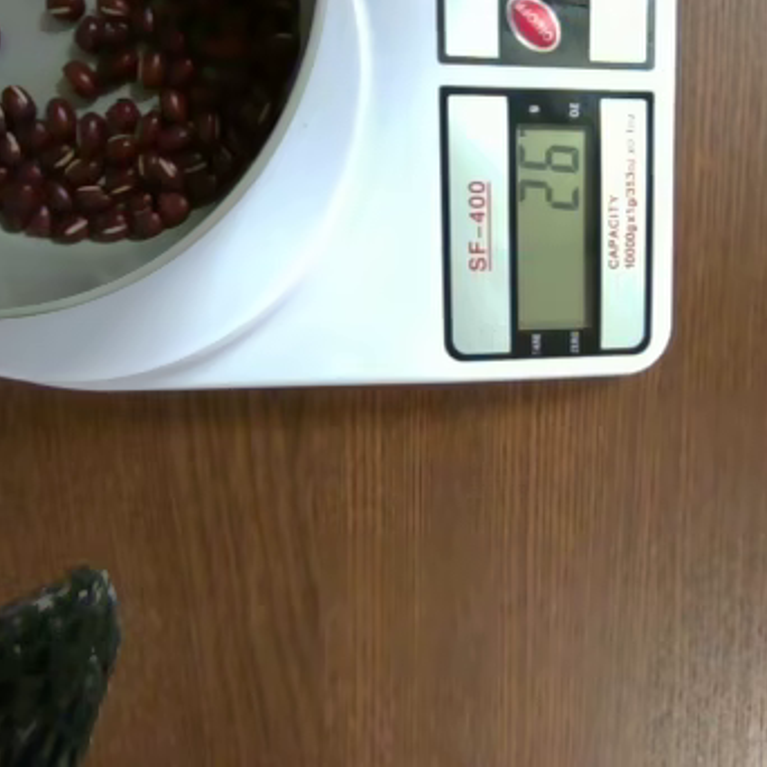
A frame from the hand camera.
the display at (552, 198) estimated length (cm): 5.2
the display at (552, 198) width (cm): 1.9
